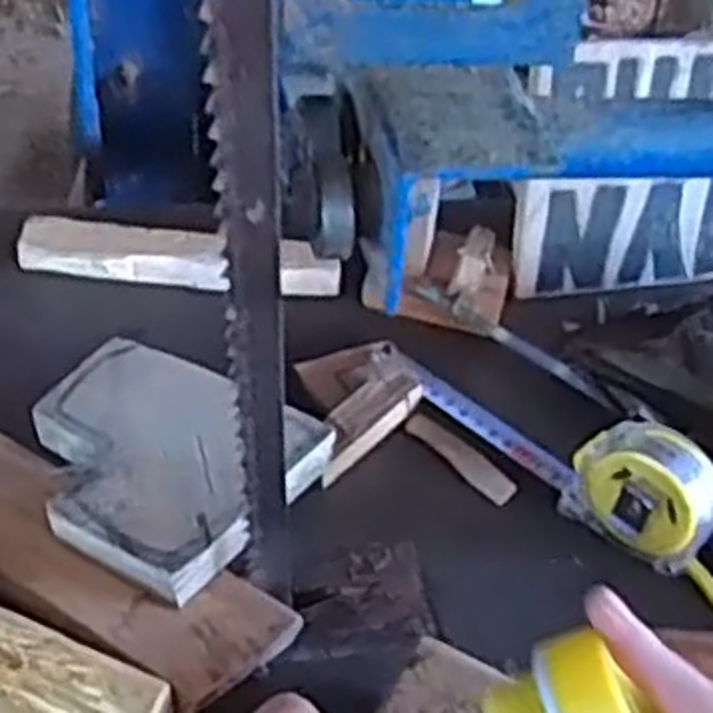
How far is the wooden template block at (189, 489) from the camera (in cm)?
51.1
